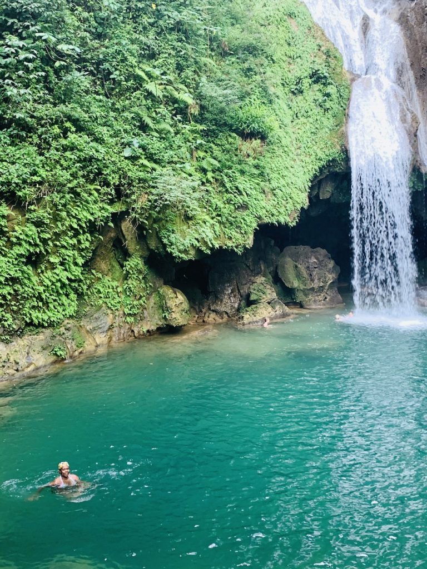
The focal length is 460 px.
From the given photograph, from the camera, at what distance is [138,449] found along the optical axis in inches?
324

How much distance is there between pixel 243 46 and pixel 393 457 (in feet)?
61.9

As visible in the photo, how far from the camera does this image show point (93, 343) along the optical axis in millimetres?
14133

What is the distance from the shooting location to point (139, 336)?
1587 centimetres

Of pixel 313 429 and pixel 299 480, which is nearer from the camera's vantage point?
pixel 299 480

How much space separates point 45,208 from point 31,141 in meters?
2.14

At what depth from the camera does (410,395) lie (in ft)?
34.2

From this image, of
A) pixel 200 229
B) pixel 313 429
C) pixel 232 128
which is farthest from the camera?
pixel 232 128

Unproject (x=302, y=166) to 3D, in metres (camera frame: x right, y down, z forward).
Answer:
(3.87, -5.13, 20.20)

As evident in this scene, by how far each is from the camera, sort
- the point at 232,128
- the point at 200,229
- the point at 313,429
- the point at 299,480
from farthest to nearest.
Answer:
the point at 232,128, the point at 200,229, the point at 313,429, the point at 299,480

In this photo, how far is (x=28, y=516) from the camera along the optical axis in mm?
6391

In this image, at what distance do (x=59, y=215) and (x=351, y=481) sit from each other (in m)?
9.71

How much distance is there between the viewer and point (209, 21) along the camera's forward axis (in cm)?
2092

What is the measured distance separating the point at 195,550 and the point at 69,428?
172 inches

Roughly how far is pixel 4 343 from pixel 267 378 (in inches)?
263

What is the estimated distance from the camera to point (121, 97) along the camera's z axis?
15.9 metres

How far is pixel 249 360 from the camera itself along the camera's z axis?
13.4 meters

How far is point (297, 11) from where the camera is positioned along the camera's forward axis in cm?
2362

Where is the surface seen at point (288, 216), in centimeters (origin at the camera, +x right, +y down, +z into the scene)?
(306, -277, 1898)

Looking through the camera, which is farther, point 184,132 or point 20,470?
point 184,132

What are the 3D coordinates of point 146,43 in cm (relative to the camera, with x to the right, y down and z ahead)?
(-252, -910, 1745)

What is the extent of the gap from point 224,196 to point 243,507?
40.4 ft
